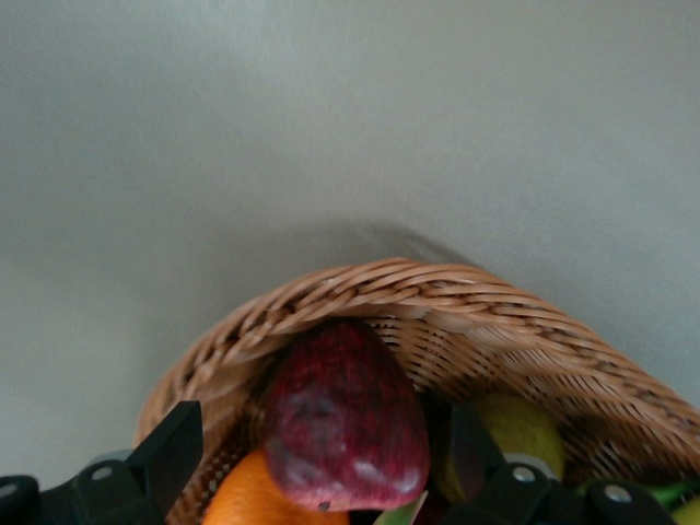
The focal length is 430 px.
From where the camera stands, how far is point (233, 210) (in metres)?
0.228

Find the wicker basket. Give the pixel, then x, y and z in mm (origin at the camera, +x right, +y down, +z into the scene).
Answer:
[415,288], at (24, 8, 166)

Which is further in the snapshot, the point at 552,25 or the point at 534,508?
the point at 552,25

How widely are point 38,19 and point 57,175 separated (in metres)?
0.075

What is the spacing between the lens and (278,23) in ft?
0.680

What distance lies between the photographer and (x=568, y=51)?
208 mm

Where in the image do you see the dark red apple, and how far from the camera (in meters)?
(345,421), 0.164 meters

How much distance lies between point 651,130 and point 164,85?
250mm

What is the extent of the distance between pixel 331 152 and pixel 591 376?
0.530ft

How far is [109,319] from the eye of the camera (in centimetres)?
24.3

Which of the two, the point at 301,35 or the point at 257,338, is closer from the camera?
the point at 257,338

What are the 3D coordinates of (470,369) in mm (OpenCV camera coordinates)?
(63, 55, 228)

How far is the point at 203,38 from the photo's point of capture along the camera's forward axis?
0.687 feet

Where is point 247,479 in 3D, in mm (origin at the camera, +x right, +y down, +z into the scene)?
(-50, 100, 199)

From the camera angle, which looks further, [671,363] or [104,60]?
[671,363]

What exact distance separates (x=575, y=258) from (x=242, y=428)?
203 mm

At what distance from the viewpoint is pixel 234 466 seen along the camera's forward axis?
22.9cm

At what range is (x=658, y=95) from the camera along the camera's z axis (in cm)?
21.1

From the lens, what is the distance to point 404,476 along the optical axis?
164 mm
